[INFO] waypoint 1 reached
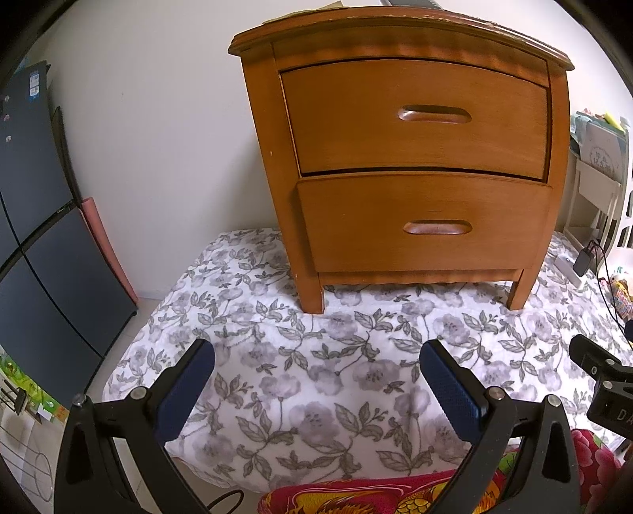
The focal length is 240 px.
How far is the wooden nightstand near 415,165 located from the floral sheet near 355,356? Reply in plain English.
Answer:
About 30.5 cm, straight-line.
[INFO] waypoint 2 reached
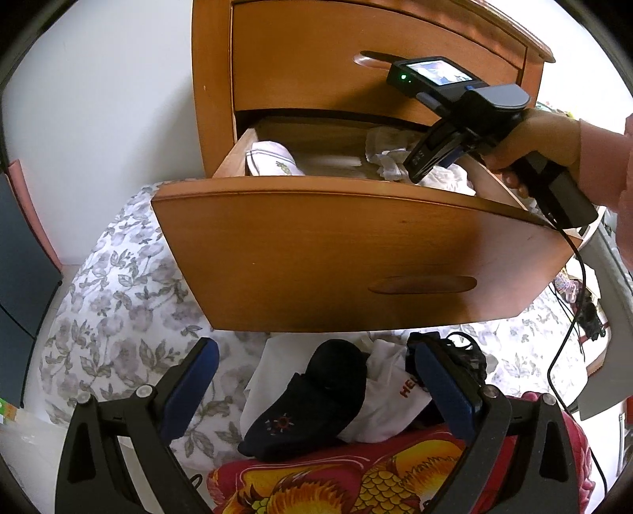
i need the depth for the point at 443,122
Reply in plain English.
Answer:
Somewhere near 14.8 cm.
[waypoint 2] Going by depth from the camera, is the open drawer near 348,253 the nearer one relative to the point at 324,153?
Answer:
Yes
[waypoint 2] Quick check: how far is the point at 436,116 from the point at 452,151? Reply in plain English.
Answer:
That's roughly 13.6 cm.
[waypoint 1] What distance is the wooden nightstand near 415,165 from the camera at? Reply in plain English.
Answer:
Around 27.7 cm.
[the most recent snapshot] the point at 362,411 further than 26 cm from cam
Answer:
No
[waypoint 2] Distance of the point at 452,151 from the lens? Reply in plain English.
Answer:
About 16.0 cm.
